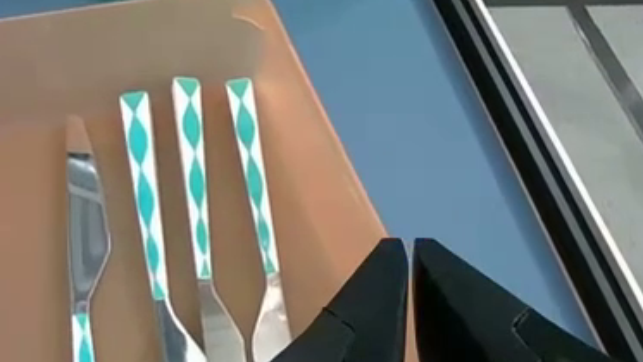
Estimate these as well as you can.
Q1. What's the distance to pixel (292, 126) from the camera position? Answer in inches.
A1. Approximately 11.9 in

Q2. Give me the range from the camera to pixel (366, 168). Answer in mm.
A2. Approximately 330 mm

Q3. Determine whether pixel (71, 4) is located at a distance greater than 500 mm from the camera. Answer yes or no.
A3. No

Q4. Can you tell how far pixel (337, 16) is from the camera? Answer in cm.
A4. Approximately 39.2 cm

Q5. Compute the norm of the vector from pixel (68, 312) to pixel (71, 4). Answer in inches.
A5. Approximately 8.0 in

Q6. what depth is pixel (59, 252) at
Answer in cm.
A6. Approximately 27.9 cm

